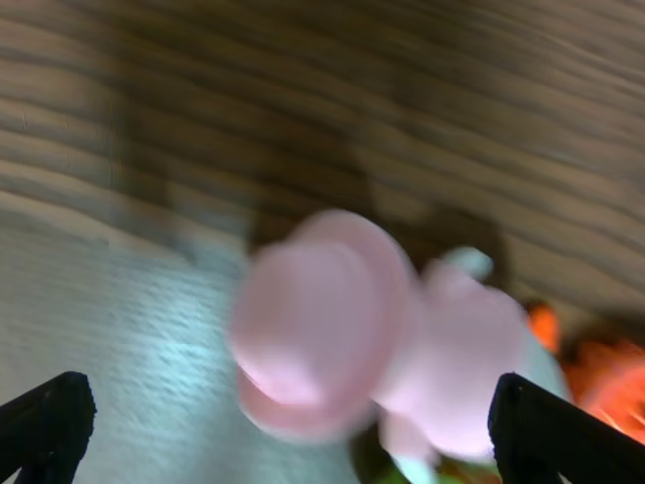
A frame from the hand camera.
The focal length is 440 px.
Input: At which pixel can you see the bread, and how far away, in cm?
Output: No bread in view, so I can't say.
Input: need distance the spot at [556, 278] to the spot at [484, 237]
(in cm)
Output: 4cm
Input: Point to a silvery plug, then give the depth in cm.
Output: I can't find the silvery plug in this picture.
